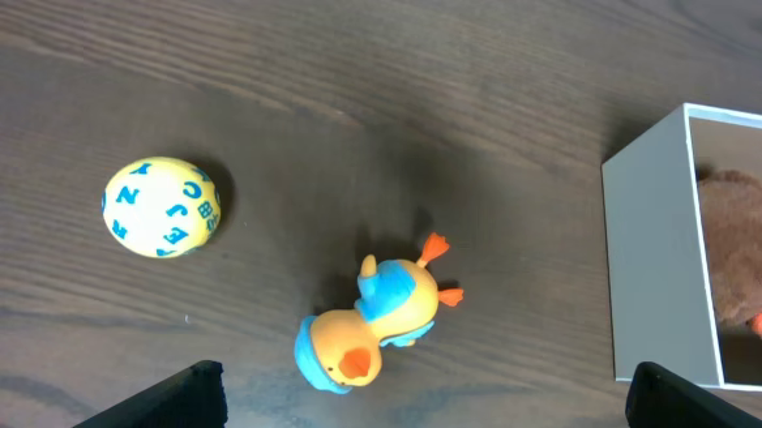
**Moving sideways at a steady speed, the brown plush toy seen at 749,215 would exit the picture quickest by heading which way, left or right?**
right

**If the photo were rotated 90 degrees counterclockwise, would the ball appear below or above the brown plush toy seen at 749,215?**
below

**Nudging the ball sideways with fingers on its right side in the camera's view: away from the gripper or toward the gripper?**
away from the gripper

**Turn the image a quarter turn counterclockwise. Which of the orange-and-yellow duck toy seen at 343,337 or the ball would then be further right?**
the orange-and-yellow duck toy

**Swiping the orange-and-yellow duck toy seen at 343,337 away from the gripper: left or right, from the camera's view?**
left

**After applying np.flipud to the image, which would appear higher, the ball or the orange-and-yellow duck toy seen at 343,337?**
the orange-and-yellow duck toy

